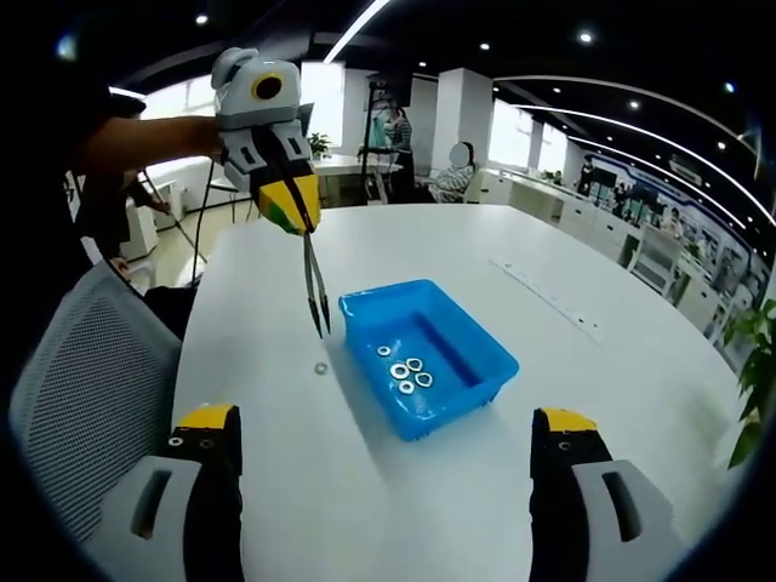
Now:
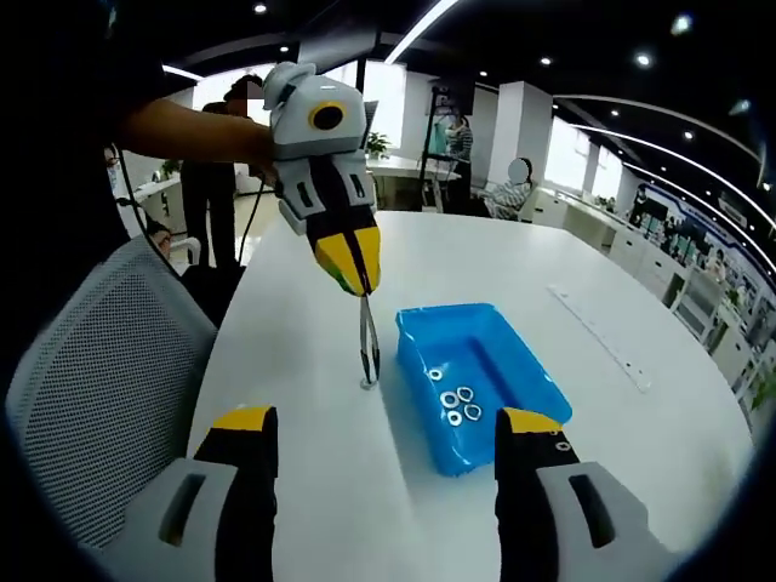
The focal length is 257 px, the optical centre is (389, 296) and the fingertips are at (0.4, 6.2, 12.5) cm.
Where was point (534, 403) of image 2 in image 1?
[481, 363]
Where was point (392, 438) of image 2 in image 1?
[350, 414]
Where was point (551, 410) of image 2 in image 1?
[499, 368]
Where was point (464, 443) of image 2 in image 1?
[419, 408]
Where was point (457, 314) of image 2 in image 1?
[398, 293]
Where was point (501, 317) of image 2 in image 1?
[440, 290]
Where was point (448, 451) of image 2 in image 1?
[404, 418]
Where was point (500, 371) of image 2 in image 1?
[446, 340]
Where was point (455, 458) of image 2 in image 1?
[412, 423]
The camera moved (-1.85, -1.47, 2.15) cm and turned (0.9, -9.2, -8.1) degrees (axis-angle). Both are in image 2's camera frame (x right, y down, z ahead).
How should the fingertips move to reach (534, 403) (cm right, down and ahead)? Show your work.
Same point in image 1: (481, 363)
Lens distortion: too large to triangulate
Depth ≈ 20.7 cm
Right of the camera ≈ 14.1 cm
Down from the camera ≈ 10.4 cm
Offset = (right, down, depth) - fingertips = (14.1, 10.4, 20.7) - (0.4, 6.2, 12.5) = (13.7, 4.2, 8.2) cm
Between the fingers? no
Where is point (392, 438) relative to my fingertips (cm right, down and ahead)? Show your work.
Same point in image 1: (350, 414)
Lens distortion: too large to triangulate
Depth ≈ 19.8 cm
Right of the camera ≈ 0.2 cm
Down from the camera ≈ 12.2 cm
Offset = (right, down, depth) - fingertips = (0.2, 12.2, 19.8) - (0.4, 6.2, 12.5) = (-0.2, 6.0, 7.3) cm
Between the fingers? no
